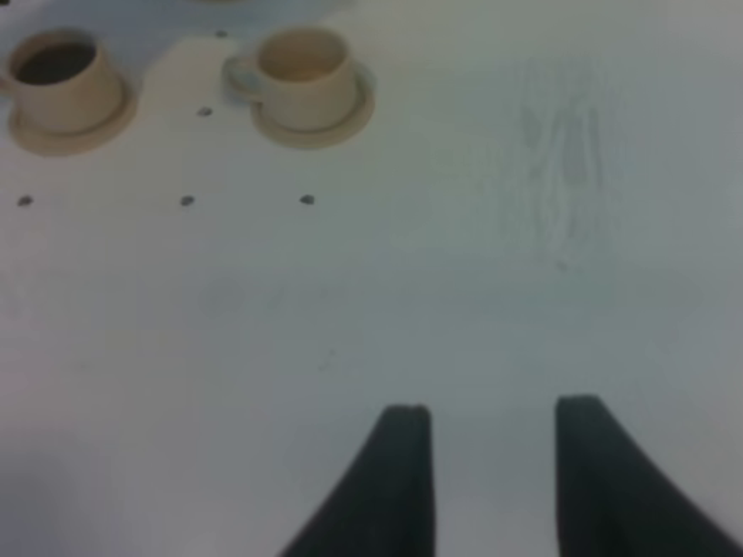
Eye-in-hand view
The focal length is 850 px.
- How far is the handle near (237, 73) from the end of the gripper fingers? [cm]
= 43
